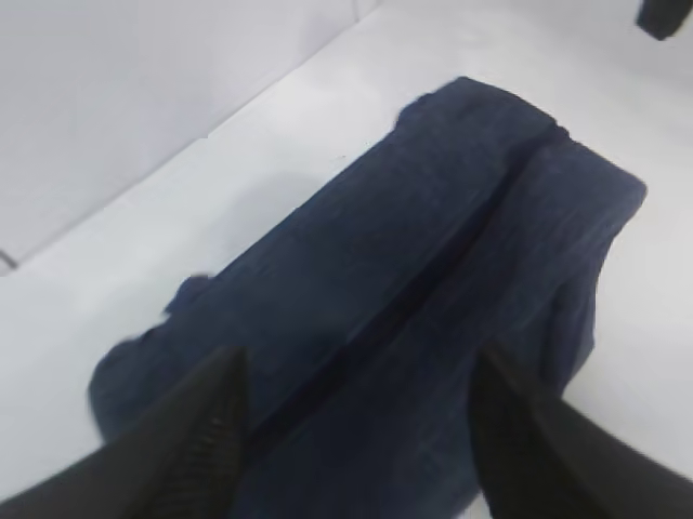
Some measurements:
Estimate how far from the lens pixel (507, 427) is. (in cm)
9.4 centimeters.

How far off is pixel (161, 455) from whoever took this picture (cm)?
7.5 centimeters.

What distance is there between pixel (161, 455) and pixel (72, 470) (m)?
0.011 meters.

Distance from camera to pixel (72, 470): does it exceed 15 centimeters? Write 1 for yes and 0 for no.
0

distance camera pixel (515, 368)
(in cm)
10.4 centimeters.

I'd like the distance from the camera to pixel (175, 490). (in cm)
7.6 centimeters.

